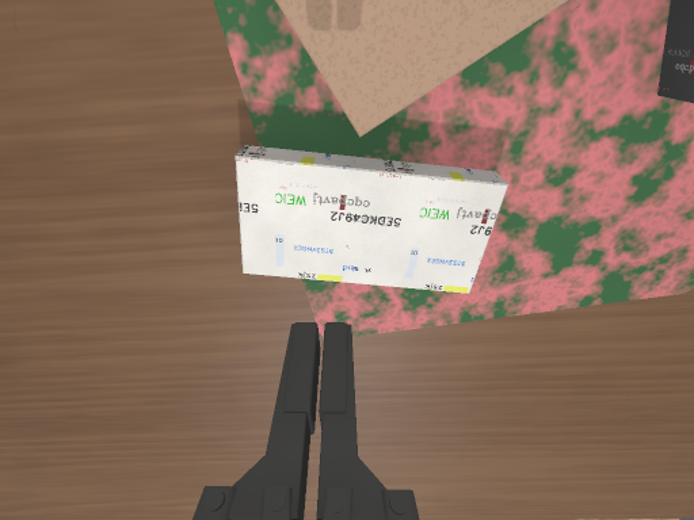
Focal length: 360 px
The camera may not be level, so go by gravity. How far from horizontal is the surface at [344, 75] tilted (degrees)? roughly 0 degrees
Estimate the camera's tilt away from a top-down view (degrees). roughly 33 degrees
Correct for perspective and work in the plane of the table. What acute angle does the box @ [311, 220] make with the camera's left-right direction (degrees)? roughly 6 degrees
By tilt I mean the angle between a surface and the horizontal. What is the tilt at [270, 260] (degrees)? roughly 0 degrees
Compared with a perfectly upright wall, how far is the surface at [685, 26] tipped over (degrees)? roughly 0 degrees
